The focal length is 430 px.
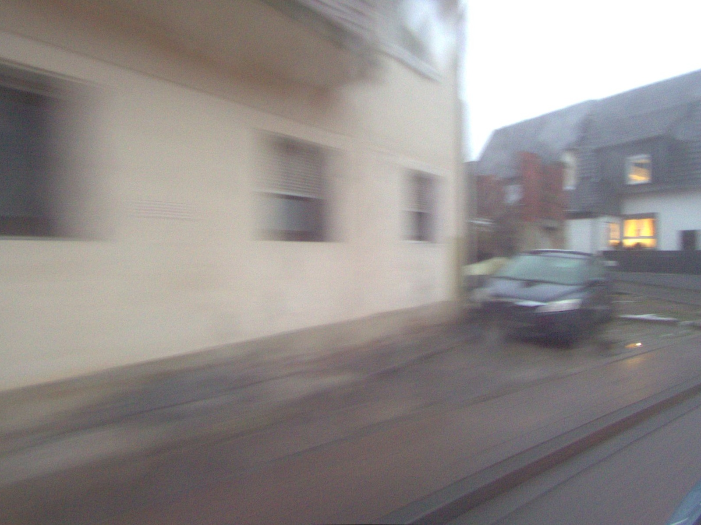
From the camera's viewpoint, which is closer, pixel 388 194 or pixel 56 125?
pixel 56 125

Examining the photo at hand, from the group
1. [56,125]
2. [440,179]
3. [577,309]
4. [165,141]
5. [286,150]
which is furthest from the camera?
[440,179]

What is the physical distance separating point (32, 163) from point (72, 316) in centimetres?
121

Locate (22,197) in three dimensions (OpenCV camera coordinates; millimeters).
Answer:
(-2571, -489, 3526)

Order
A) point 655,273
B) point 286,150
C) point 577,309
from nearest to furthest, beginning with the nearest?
point 286,150 < point 577,309 < point 655,273

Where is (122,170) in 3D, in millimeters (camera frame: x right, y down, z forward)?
(-1923, -749, 3746)

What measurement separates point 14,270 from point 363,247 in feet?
13.2

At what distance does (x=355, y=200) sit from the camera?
6142 millimetres

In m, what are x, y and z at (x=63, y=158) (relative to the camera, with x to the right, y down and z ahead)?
(-2.33, -0.82, 3.64)

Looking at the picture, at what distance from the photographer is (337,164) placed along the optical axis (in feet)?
19.2

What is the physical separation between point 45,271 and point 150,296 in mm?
796

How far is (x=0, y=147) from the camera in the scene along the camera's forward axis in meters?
3.41

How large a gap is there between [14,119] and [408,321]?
17.8ft

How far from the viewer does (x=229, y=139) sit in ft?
14.8

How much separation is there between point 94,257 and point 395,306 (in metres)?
4.38

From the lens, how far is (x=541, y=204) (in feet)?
40.8

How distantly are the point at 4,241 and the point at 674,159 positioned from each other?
2224cm

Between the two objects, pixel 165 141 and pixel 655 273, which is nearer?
pixel 165 141

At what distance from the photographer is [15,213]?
3457 mm

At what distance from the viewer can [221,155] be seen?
446 cm

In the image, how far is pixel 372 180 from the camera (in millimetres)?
6411

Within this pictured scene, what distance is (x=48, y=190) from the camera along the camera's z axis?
3.63m

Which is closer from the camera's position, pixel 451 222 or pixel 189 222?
pixel 189 222
